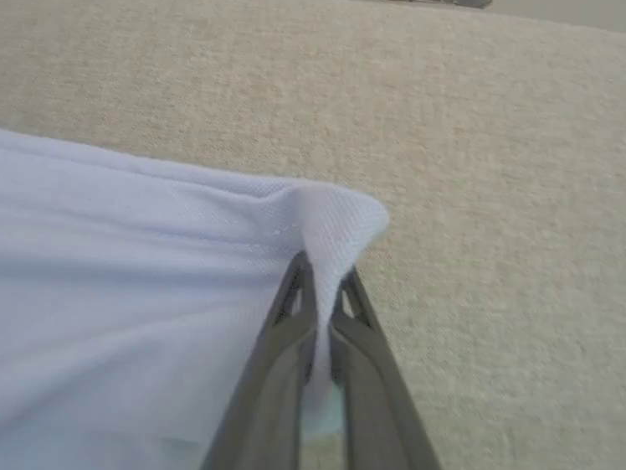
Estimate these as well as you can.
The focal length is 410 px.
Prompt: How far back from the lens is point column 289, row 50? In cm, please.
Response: Close to 18.6 centimetres.

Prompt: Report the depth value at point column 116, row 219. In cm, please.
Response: The depth is 15.0 centimetres.

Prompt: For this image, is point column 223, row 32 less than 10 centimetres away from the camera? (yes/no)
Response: No

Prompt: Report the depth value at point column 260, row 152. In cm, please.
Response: Depth: 16.5 centimetres.

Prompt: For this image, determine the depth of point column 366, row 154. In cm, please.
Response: It's roughly 16.8 centimetres from the lens.

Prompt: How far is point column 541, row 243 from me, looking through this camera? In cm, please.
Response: It's about 15.9 centimetres away.

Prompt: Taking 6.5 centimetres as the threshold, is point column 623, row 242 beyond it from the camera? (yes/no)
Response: Yes

